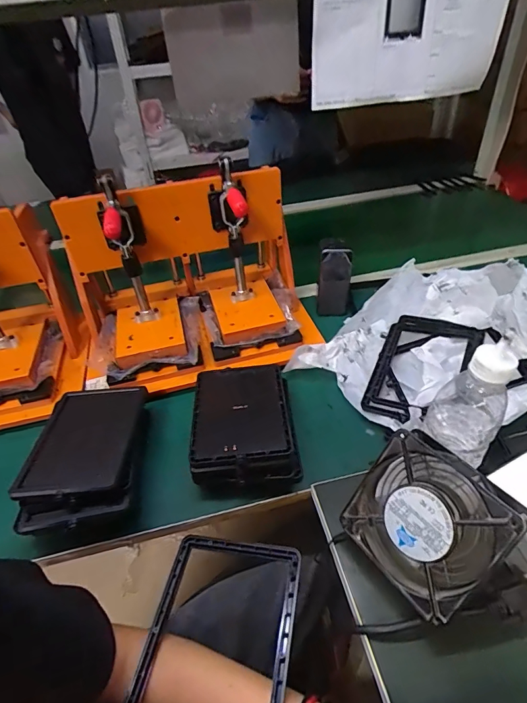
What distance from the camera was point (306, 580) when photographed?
50.1 cm

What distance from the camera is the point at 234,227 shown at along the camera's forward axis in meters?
0.588

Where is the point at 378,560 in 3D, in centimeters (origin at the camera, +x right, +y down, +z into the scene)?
(10.7, 19.5, 36.6)

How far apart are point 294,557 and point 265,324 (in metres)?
0.346

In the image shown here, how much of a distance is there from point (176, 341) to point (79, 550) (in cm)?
29.4

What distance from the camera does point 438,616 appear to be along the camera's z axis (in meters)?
0.320

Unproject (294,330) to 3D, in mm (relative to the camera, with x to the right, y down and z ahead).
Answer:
(51, -34, 634)

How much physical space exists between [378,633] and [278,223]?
0.541 meters

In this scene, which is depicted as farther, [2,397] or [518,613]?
[2,397]

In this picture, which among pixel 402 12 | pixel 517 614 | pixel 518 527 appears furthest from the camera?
pixel 402 12

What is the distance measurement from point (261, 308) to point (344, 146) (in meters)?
1.121

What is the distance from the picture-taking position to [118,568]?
1125 millimetres

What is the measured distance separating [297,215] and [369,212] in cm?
20.9

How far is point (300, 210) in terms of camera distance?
1194mm

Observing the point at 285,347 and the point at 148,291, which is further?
the point at 148,291

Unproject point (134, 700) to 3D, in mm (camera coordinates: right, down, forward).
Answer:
(-99, 266, 300)

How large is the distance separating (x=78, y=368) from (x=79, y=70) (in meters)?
2.379

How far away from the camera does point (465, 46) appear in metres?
0.590

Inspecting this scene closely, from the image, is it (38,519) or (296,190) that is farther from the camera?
(296,190)

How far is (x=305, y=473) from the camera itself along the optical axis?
1.570 ft

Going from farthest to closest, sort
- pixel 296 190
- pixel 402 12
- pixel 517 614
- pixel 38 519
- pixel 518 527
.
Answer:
1. pixel 296 190
2. pixel 402 12
3. pixel 38 519
4. pixel 517 614
5. pixel 518 527

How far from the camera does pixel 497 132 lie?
1.095 meters

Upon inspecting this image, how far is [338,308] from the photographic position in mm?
736
